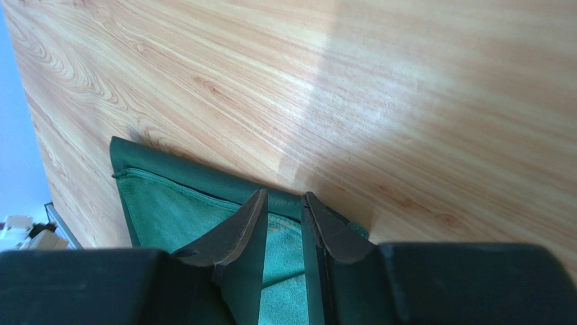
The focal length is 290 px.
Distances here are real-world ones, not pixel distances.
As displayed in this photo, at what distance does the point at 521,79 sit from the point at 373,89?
1.88 inches

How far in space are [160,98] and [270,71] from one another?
11.5 centimetres

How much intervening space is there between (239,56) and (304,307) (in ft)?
0.51

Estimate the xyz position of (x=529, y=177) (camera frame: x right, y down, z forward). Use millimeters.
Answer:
(81, 5, 95)

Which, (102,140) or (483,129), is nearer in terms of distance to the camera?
(483,129)

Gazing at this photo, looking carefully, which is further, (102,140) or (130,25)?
(102,140)

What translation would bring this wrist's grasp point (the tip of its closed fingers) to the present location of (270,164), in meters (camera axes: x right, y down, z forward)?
(-0.008, -0.016, 0.020)

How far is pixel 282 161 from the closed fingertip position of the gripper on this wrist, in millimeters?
21

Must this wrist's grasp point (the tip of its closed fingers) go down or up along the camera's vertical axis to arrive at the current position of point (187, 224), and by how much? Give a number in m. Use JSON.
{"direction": "down", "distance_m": 0.034}

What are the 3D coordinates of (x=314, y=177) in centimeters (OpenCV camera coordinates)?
(1.6, 0.8, 15.1)

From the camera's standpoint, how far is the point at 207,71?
0.592 feet

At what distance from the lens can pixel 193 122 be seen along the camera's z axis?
0.672 feet

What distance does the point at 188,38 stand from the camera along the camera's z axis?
18.3cm

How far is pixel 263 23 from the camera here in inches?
5.65

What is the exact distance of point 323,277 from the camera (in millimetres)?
70

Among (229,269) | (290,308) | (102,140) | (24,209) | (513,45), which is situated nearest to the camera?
(229,269)

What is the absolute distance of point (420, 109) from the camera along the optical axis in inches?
4.33

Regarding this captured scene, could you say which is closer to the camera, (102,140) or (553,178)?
(553,178)

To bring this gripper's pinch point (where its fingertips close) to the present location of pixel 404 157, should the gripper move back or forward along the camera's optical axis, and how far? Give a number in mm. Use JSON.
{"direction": "back", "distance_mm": 30}

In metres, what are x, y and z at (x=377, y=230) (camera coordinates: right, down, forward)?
(0.044, 0.032, 0.137)

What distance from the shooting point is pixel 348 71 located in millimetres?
124

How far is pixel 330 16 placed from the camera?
0.399 feet

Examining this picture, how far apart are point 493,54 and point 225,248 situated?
0.331 feet

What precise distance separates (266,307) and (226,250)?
0.496 feet

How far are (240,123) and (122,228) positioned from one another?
292 mm

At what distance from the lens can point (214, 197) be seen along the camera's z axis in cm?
20.1

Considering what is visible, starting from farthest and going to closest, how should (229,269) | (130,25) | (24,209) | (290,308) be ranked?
(24,209)
(130,25)
(290,308)
(229,269)
